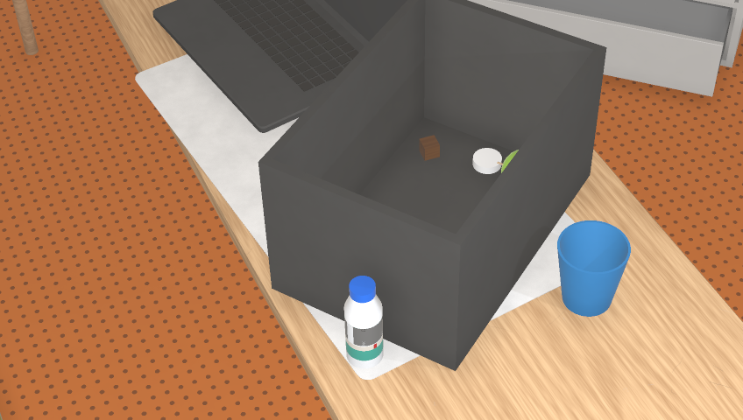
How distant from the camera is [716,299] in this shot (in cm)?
171.9

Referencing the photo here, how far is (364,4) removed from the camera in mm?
2056

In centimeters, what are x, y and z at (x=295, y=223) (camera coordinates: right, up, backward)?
(-8.8, -1.6, -162.6)

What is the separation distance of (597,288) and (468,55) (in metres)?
0.373

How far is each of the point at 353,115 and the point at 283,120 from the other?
8.97 inches

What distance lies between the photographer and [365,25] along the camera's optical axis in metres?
2.052

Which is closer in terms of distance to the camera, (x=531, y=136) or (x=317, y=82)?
(x=531, y=136)

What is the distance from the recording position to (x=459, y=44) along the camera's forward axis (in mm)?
1827

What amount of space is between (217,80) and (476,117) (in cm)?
38.3

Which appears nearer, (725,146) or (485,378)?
(485,378)

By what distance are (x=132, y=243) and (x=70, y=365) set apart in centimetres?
29.8

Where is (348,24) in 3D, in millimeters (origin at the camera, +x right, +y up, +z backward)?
(-35, 277, -2079)

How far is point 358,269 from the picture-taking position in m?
1.618

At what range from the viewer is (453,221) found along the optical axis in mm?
1814

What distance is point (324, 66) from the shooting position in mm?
2020

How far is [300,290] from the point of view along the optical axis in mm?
1714

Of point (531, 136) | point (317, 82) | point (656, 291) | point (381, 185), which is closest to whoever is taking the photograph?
point (531, 136)
